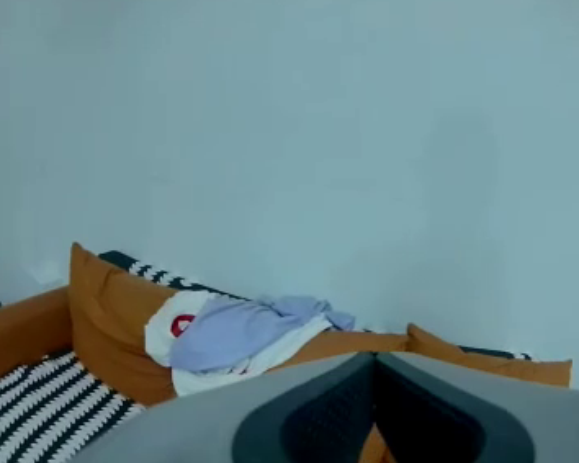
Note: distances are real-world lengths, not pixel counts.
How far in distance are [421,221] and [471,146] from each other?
252 mm

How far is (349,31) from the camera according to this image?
22.65 inches

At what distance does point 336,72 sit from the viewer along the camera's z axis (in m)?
0.601

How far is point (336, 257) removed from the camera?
0.655 meters

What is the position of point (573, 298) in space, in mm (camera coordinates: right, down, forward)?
(868, 230, 429)

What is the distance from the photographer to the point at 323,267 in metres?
0.670

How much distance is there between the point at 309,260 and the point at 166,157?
563mm

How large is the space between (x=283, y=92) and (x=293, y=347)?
0.650 metres

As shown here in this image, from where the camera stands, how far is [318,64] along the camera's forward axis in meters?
0.614

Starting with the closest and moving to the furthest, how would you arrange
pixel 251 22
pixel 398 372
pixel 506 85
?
pixel 398 372, pixel 506 85, pixel 251 22

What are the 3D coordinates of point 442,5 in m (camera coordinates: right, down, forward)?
(0.388, -0.684, 0.475)

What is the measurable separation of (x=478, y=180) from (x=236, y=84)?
0.743 metres

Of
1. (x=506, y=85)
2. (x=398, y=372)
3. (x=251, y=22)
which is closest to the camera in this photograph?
(x=398, y=372)

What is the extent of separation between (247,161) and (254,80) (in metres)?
0.236

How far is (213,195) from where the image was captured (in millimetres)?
750

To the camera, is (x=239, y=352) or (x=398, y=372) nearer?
(x=398, y=372)

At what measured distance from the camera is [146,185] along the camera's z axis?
0.828 meters

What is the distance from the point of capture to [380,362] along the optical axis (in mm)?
91

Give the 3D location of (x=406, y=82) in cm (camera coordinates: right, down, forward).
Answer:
(28.6, -40.5, 54.4)

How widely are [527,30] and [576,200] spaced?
0.575m

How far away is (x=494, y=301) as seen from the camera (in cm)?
52.5

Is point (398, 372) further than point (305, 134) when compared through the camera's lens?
No
